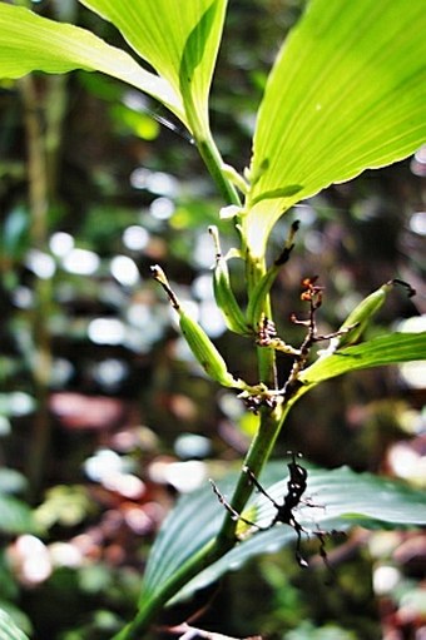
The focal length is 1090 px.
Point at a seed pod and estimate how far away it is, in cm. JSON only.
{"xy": [198, 338], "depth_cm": 25.4}
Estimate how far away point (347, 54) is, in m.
0.212
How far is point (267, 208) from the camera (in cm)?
24.8
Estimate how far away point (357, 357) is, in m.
0.261
